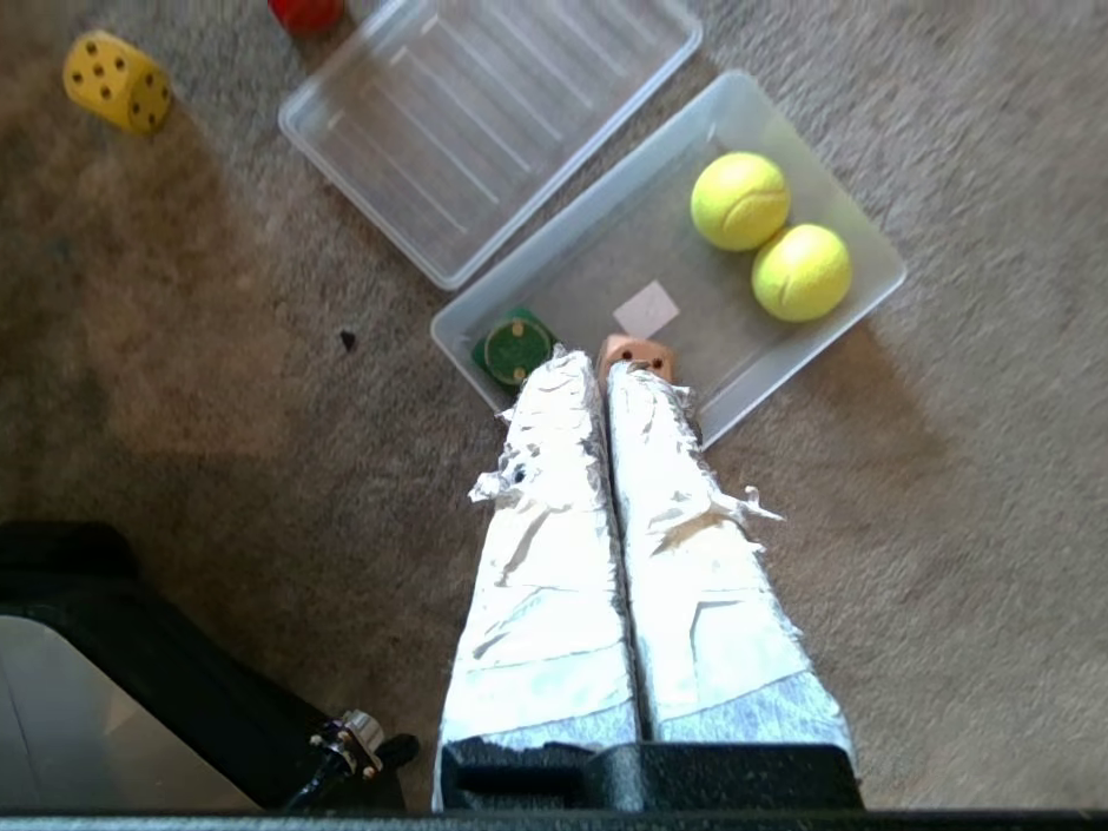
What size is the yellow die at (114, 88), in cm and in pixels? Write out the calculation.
Actual span ≈ 5.3 cm
Edge pixels: (100, 115), (137, 48)
Span in pixels = √((137 - 100)² + (115 - 48)²) = 77 px
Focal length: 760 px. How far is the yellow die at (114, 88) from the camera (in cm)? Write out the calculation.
Distance = focal length · actual span / span in pixels = 760 · 5.3 / 77 = 52.3 cm
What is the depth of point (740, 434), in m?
0.572
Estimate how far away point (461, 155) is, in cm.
56.0
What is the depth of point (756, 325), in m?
0.563
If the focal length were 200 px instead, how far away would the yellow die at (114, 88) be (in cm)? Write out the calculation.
Distance = focal length · actual span / span in pixels = 200 · 5.3 / 77 = 13.8 cm
